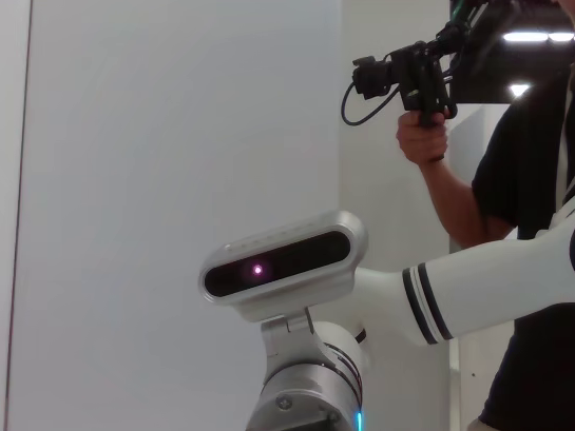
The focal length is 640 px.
Operator: Does the camera see the spot at (383,183) at a greater distance than the spot at (339,154)?
Robot: yes
Operator: Does the camera see the spot at (514,158) at a greater distance than the spot at (141,257)?
Robot: yes
Operator: Does the camera see the spot at (456,294) at a greater distance than the spot at (306,101)?
Robot: no
Operator: How far off is the spot at (46,404) from whoever took this picture (m)?
Robot: 0.773 m
